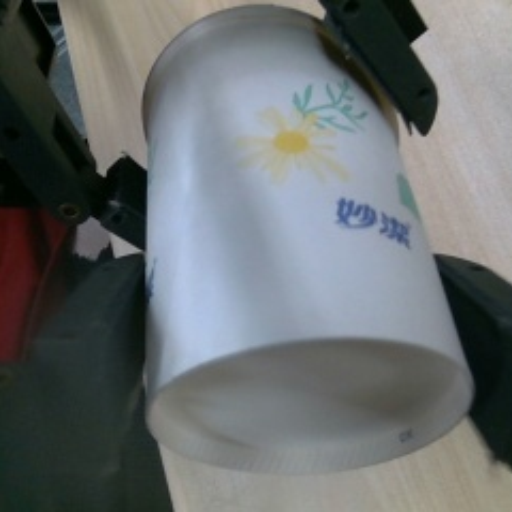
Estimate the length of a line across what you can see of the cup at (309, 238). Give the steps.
True span: about 4.4 cm
Endpoints: (149, 240), (426, 237)
Span in pixels = sqrt((426 - 149)^2 + (240 - 237)^2) = 277 px
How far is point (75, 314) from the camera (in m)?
0.067
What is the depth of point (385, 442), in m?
0.080
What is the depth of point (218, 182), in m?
0.069
